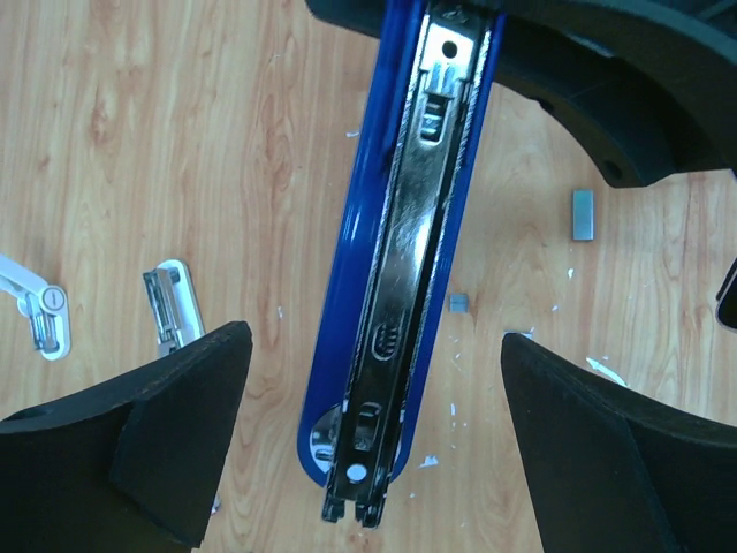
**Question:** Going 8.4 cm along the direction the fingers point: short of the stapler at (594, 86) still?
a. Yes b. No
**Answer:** b

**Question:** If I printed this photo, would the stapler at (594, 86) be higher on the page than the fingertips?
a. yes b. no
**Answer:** a

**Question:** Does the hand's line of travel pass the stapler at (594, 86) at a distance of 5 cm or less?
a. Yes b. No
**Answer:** b

